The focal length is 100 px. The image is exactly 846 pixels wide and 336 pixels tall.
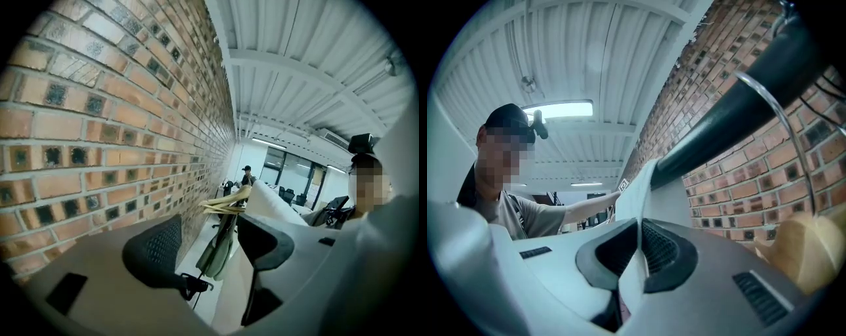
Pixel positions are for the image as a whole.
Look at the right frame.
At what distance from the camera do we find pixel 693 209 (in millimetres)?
524

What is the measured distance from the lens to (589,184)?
133.06 inches

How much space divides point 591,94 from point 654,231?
1606mm

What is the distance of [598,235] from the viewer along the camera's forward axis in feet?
0.221

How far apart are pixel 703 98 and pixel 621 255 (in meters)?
0.688

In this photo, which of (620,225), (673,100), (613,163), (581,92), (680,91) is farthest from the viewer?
(613,163)

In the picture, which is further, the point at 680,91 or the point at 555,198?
the point at 555,198

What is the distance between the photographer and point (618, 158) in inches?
112.67

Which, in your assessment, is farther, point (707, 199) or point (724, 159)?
point (707, 199)

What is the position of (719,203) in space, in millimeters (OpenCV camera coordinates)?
(375, 161, 369)

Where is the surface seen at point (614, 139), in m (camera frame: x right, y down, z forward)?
(-0.524, -0.649, 2.047)

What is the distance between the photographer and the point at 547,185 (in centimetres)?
338.6

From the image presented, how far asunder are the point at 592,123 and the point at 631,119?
2.222ft

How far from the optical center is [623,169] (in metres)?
2.640

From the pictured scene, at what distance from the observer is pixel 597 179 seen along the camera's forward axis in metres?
3.976

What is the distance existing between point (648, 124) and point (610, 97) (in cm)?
70.5

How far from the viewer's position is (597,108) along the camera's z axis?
4.289 feet
